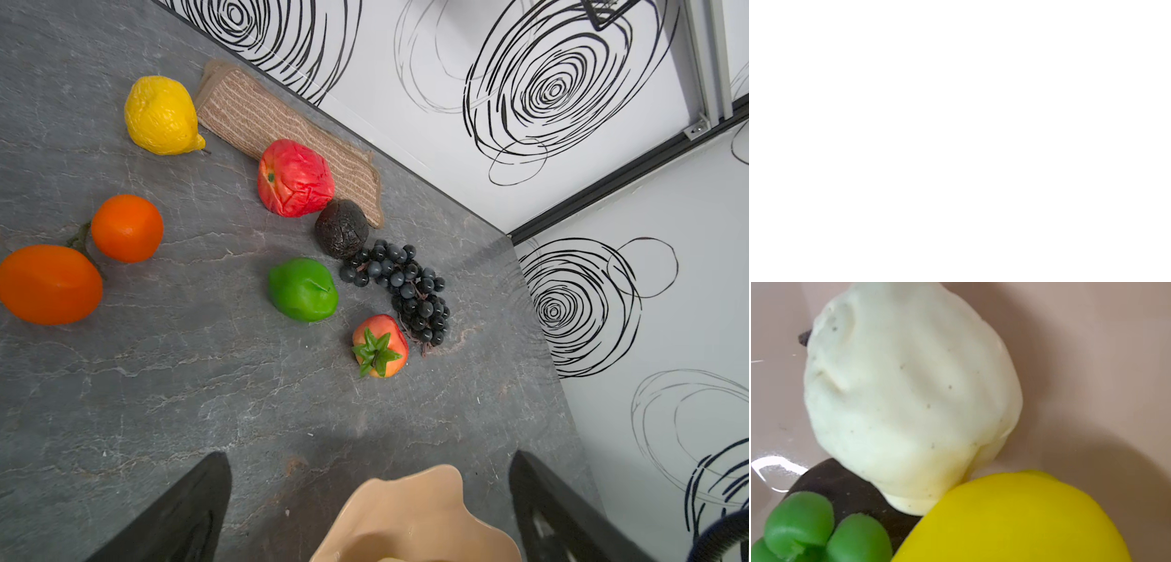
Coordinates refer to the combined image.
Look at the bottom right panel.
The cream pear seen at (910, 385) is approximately 0.060 m in width.
